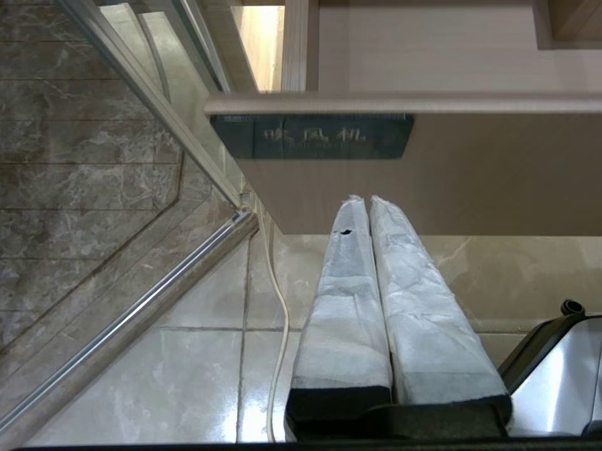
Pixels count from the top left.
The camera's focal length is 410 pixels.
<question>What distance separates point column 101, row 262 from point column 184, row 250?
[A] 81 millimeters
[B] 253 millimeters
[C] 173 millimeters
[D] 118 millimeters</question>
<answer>[D] 118 millimeters</answer>
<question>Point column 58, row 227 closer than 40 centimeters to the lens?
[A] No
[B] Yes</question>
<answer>[A] No</answer>
